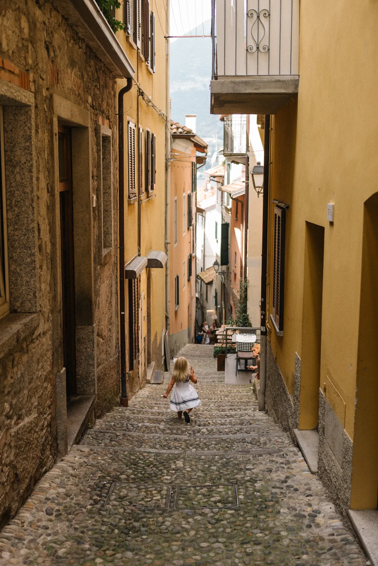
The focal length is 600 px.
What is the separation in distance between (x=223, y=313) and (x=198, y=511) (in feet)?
91.4

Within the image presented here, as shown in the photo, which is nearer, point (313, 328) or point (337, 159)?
point (337, 159)

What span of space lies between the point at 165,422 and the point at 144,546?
3.97m

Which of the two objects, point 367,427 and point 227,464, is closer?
point 367,427

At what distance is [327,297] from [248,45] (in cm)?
320

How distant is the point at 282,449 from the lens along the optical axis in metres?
6.20

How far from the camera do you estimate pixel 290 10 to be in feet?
21.7

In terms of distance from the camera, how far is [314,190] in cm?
563

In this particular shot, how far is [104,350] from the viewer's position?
7.74m

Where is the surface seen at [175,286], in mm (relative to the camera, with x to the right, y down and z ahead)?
(-458, 118, 20507)

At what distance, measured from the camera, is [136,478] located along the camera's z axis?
5289 mm

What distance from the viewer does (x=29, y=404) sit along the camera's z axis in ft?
14.6

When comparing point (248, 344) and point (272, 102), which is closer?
point (272, 102)

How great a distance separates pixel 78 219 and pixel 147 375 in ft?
22.3

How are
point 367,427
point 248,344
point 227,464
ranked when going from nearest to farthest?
1. point 367,427
2. point 227,464
3. point 248,344

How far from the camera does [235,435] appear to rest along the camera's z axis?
7.11 meters

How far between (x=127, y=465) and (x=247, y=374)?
967 cm

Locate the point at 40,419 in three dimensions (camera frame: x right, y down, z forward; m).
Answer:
(-1.17, 1.08, 4.77)

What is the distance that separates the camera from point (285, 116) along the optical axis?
25.5 feet

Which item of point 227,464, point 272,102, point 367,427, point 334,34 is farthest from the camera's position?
point 272,102

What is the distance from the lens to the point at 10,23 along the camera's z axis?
3867mm

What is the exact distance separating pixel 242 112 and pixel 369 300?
4988 millimetres

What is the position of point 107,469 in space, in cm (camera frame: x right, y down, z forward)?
(-73, 166, 540)
